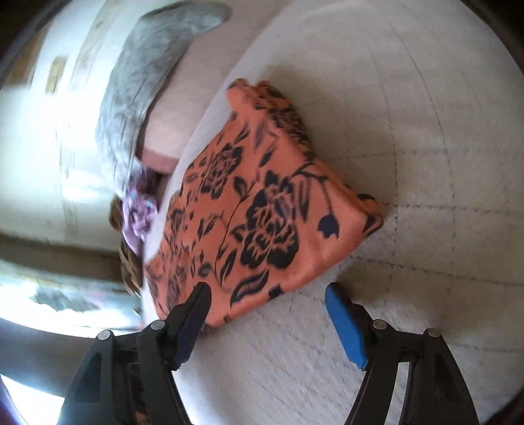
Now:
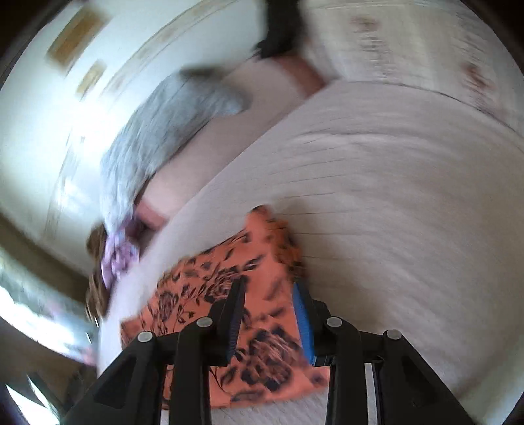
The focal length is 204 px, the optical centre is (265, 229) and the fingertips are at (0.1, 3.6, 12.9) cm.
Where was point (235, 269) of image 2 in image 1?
[228, 147]
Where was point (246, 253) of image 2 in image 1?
[235, 127]
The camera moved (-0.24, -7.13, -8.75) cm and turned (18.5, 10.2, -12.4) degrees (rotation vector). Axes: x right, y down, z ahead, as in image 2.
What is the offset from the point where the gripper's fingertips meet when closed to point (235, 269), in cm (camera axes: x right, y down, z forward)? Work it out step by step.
In image 1: (228, 147)
Lens distortion: too large to triangulate
Depth by eye ≈ 28.1 cm
Right of the camera ≈ -4.2 cm
Down from the camera ≈ 5.7 cm
Offset = (right, down, depth) - fingertips = (-4.2, 5.7, 28.1) - (0.1, 3.6, 12.9) = (-4.3, 2.1, 15.2) cm
Would the fingertips close on that exact spot? no
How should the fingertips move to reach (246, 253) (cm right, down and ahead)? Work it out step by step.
In image 1: (235, 127)
Lens distortion: too large to triangulate
Depth by eye ≈ 28.5 cm
Right of the camera ≈ -2.7 cm
Down from the camera ≈ 3.5 cm
Offset = (right, down, depth) - fingertips = (-2.7, 3.5, 28.5) - (0.1, 3.6, 12.9) = (-2.8, -0.1, 15.6) cm
Would the fingertips close on that exact spot? no
